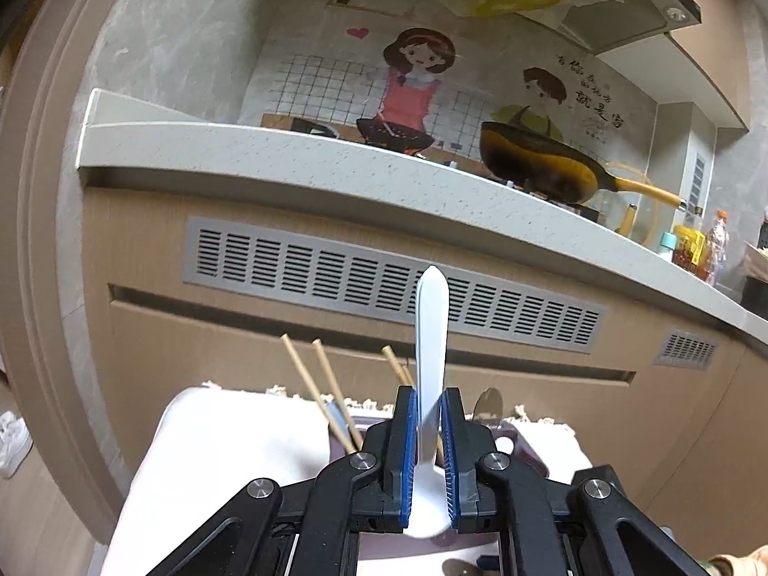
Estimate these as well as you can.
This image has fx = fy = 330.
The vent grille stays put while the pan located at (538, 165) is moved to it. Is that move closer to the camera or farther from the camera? closer
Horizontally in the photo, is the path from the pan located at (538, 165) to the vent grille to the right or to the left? left
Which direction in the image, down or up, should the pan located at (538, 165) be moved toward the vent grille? down
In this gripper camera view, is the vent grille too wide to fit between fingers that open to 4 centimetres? yes
